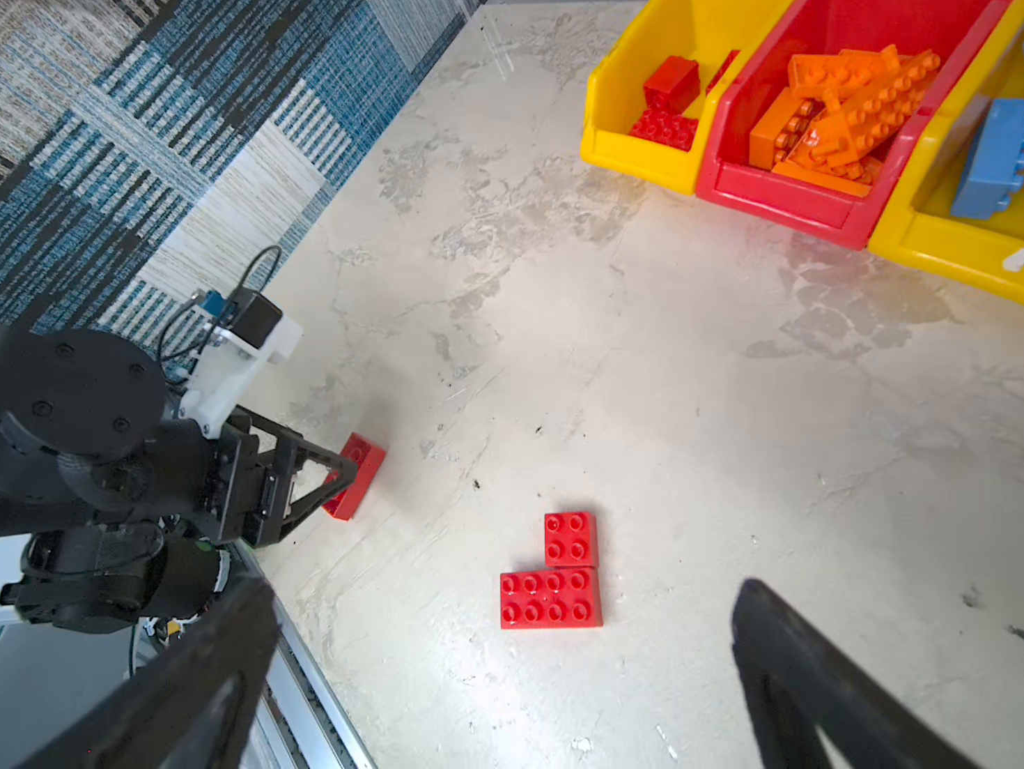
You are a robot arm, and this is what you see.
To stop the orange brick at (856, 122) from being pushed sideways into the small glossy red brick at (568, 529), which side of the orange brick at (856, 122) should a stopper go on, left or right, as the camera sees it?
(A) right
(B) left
B
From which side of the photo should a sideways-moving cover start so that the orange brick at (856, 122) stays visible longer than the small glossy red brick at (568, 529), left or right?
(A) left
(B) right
A
